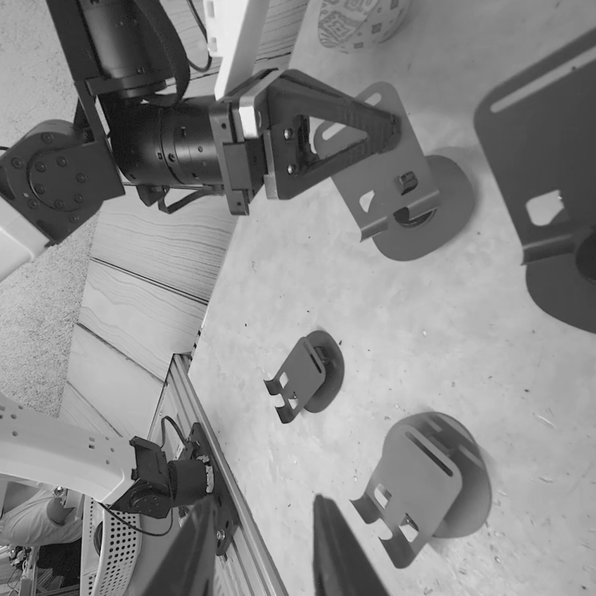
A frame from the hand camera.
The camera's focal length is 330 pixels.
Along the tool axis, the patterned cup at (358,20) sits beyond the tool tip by 36.8 centimeters.
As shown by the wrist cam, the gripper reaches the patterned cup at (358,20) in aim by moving up.
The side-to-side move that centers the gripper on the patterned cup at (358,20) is 9.1 centimeters right.
